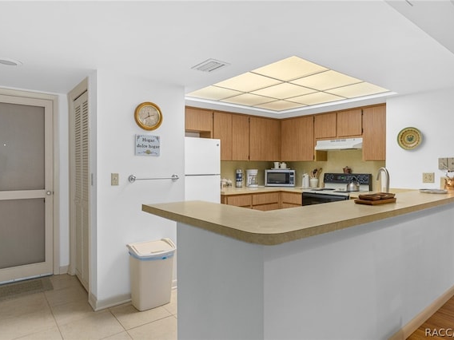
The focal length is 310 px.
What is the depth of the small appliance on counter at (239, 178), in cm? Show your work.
Edges: (239, 168), (239, 187)
Actual span ≈ 32.1 cm
Span in pixels = 187 - 168 = 19 px
Distance = focal length * actual span / span in pixels = 310 * 32.1 / 19 = 523.7 cm
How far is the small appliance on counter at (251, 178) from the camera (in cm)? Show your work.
Edges: (252, 169), (251, 187)
Actual span ≈ 31.5 cm
Span in pixels = sqrt((252 - 251)^2 + (187 - 169)^2) = 18 px
Distance = focal length * actual span / span in pixels = 310 * 31.5 / 18 = 542.5 cm
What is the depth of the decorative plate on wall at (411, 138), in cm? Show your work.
Edges: (396, 138), (422, 138)
Actual span ≈ 28.7 cm
Span in pixels = 422 - 396 = 26 px
Distance = focal length * actual span / span in pixels = 310 * 28.7 / 26 = 342.2 cm
